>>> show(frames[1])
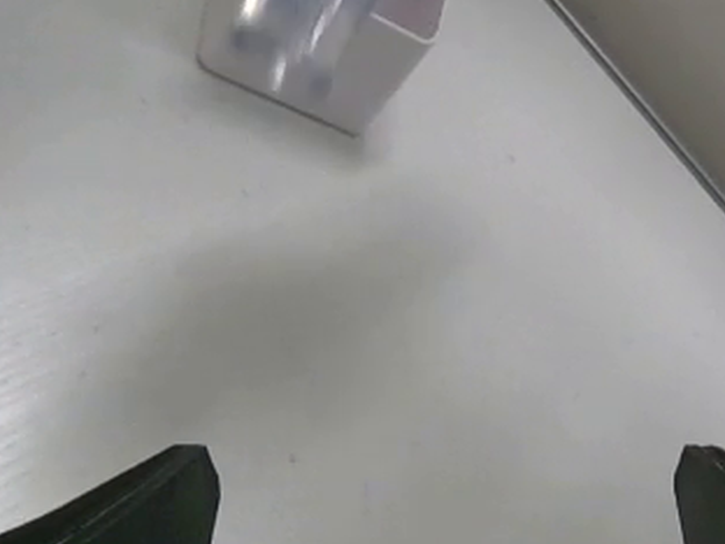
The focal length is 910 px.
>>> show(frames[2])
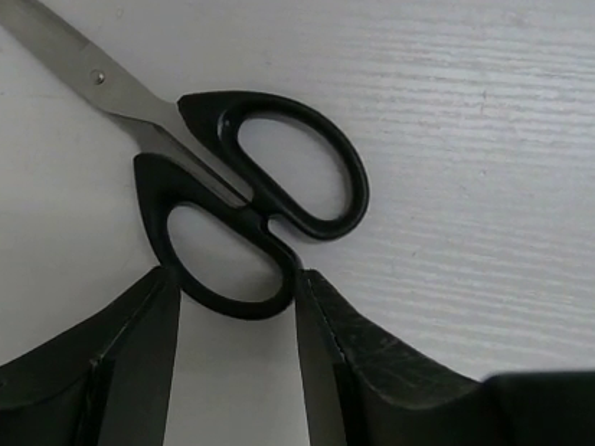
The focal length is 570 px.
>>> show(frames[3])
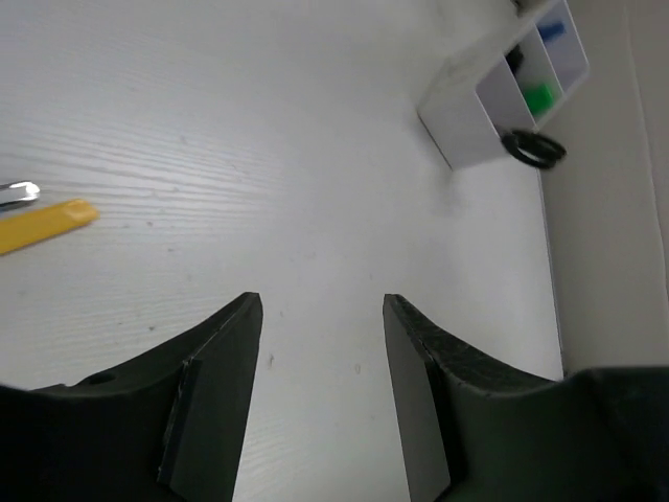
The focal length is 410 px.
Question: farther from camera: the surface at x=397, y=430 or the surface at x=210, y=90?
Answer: the surface at x=397, y=430

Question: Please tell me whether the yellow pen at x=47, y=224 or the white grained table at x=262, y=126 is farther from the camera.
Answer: the white grained table

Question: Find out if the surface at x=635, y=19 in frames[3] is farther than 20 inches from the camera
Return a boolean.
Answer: true

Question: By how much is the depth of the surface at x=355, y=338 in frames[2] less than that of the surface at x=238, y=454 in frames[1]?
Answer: 9.8 inches

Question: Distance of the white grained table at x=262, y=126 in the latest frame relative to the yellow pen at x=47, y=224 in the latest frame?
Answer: around 6.4 inches

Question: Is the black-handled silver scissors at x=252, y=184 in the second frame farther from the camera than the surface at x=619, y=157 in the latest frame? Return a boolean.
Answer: false

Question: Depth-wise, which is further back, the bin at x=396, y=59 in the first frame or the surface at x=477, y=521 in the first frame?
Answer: the bin at x=396, y=59 in the first frame

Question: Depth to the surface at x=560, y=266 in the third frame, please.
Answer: around 28.8 inches

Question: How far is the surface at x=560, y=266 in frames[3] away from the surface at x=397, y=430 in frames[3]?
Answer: around 20.4 inches

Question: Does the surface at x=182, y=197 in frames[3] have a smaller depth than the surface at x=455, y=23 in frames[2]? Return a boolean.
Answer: false

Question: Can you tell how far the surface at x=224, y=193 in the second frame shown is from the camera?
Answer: around 6.3 inches

